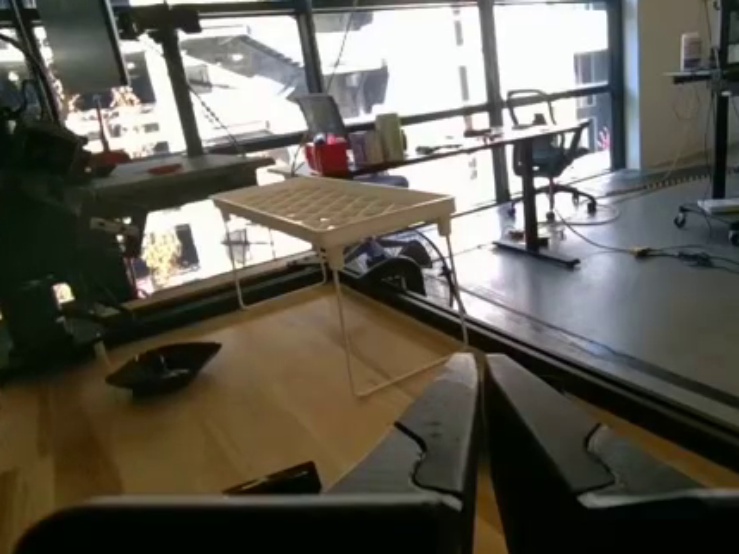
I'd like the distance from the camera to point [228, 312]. 77.5cm
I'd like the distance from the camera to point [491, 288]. 313.4cm
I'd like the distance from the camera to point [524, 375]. 9.1cm
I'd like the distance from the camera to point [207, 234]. 310.6cm
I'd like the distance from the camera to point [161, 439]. 48.8cm
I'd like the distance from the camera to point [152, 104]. 286.2cm
